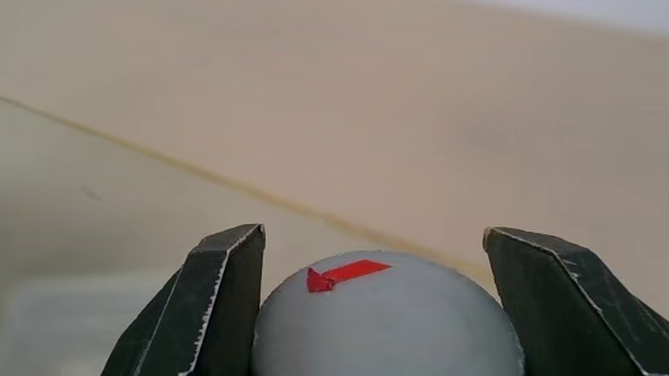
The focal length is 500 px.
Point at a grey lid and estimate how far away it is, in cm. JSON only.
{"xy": [396, 365], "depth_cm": 7.5}
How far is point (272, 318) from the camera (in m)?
0.086
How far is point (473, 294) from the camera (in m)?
0.088
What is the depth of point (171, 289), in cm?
7.1
